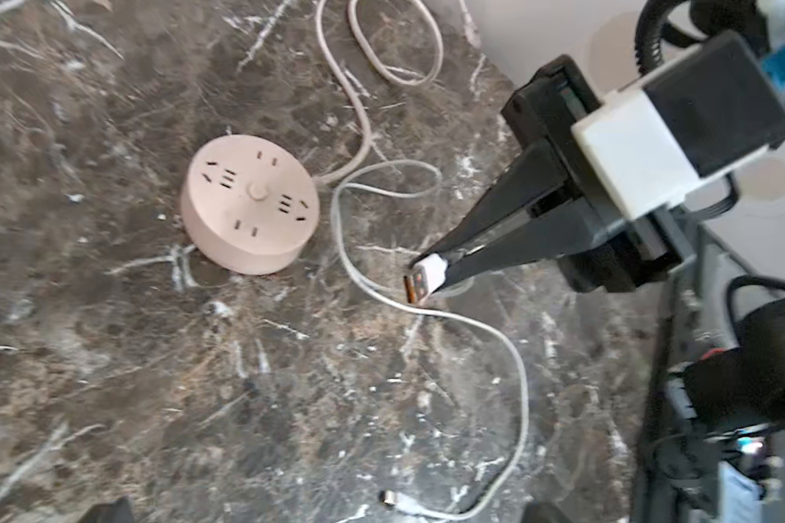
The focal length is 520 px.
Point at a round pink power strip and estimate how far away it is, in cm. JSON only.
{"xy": [251, 203], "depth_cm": 37.2}
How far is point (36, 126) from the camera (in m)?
0.363
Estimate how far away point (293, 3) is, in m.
0.568
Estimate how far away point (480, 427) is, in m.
0.397
